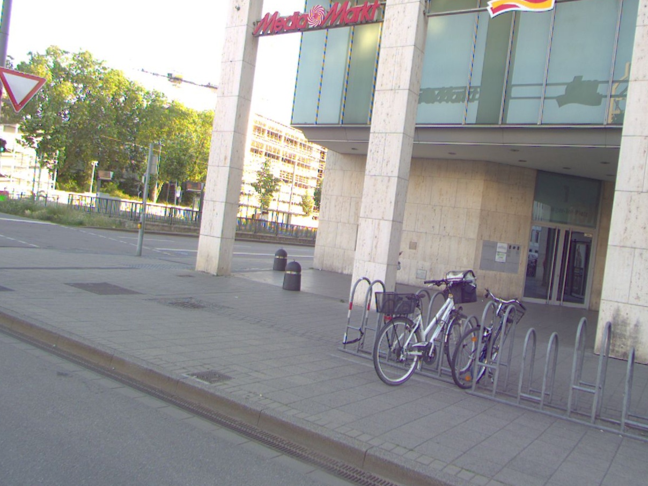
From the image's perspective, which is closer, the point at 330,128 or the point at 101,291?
the point at 101,291

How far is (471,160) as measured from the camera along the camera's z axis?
16.5 meters

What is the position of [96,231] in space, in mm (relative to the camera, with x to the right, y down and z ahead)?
(-10508, -504, 25531)

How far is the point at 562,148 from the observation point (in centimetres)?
1288

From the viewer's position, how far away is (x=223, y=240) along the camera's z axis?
14.4 metres

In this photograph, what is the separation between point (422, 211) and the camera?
1749cm

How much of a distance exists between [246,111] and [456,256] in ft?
25.4

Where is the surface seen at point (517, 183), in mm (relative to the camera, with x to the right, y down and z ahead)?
(6190, -1825, 16487)

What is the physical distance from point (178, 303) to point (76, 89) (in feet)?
275

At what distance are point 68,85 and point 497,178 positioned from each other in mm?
73363

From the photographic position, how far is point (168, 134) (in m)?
82.2

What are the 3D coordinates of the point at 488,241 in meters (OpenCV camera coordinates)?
(5.27, -0.05, 16.49)

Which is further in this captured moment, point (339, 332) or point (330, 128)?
point (330, 128)

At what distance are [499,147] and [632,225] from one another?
579 cm

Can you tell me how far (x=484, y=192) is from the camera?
647 inches

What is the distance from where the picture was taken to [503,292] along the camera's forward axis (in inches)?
652

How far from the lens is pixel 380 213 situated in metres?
11.4

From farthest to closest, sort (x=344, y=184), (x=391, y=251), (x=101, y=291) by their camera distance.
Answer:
(x=344, y=184), (x=391, y=251), (x=101, y=291)

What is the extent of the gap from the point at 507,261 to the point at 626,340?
8.36m

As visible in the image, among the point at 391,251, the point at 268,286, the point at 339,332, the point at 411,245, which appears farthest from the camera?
the point at 411,245

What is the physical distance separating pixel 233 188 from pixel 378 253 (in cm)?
494

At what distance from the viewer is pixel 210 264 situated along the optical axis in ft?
47.4

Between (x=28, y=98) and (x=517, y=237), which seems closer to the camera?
(x=28, y=98)
